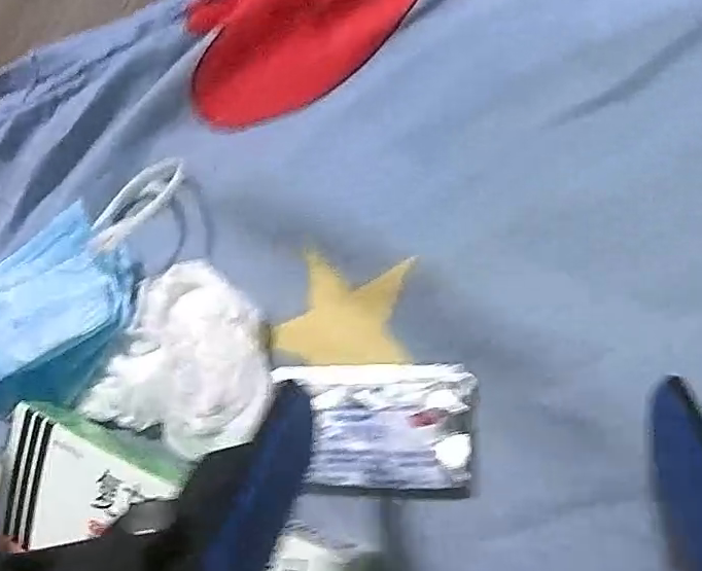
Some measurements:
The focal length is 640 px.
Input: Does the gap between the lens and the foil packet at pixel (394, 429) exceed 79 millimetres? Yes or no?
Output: yes
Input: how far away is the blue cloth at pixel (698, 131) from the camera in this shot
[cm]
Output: 13.6 centimetres
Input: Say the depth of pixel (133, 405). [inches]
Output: 7.6 inches
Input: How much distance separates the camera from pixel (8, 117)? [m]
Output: 0.257 metres
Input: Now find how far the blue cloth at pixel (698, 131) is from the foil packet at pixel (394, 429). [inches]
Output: 4.2 inches
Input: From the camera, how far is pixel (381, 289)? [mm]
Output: 168 millimetres
